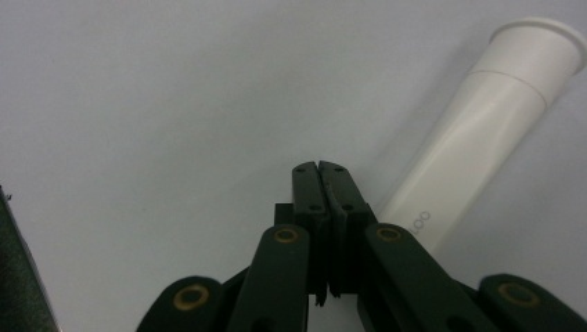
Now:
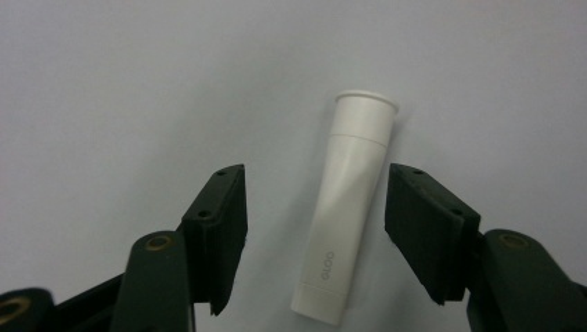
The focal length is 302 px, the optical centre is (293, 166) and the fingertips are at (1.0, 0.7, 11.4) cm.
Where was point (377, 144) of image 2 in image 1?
[540, 97]
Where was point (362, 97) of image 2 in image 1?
[547, 30]
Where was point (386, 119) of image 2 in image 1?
[565, 69]
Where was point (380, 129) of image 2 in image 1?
[551, 78]
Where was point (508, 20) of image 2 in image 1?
out of view
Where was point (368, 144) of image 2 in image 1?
[530, 93]
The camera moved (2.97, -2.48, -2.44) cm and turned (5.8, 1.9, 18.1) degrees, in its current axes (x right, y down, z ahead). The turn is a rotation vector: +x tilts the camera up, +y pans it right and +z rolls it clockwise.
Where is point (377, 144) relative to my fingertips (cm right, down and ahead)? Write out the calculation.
Same point in image 1: (540, 97)
Lens distortion: small
With the camera's turn undone = (540, 97) rotated by (-5.8, -1.9, -18.1) degrees = (490, 62)
Disparity in x = 490 - 377 = 113 px
Pixels from centre = 490 - 293 = 197 px
Depth = (focal length · move right - pixels from centre · move ahead) / disparity = (302 · 2.97 - 197 · (-2.44)) / 113 = (896.94 - (-480.68)) / 113 = 1377.62 / 113 = 12.2 cm
Right of the camera = (x - centre x) · depth / focal length = (377 - 293) · 12.2 / 302 = 3.4 cm
Down from the camera = (y - centre y) · depth / focal length = (144 - 166) · 12.2 / 302 = -0.9 cm
From the fingertips = (right, down, depth) - fingertips = (3.4, -0.9, 12.2) - (1.0, 0.7, 11.4) = (2.4, -1.6, 0.8) cm
Between the fingers? maybe
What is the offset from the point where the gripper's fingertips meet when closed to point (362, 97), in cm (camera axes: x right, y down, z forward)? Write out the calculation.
Same point in image 1: (547, 30)
Lens distortion: small
With the camera's turn undone = (547, 30) rotated by (-5.8, -1.9, -18.1) degrees = (473, 3)
Disparity in x = 473 - 362 = 111 px
Pixels from centre = 473 - 293 = 180 px
Depth = (focal length · move right - pixels from centre · move ahead) / disparity = (302 · 2.97 - 180 · (-2.44)) / 111 = (896.94 - (-439.2)) / 111 = 1336.14 / 111 = 12.0 cm
Right of the camera = (x - centre x) · depth / focal length = (362 - 293) · 12.0 / 302 = 2.7 cm
Down from the camera = (y - centre y) · depth / focal length = (97 - 166) · 12.0 / 302 = -2.7 cm
From the fingertips = (right, down, depth) - fingertips = (2.7, -2.7, 12.0) - (1.0, 0.7, 11.4) = (1.7, -3.4, 0.6) cm
Between the fingers? no
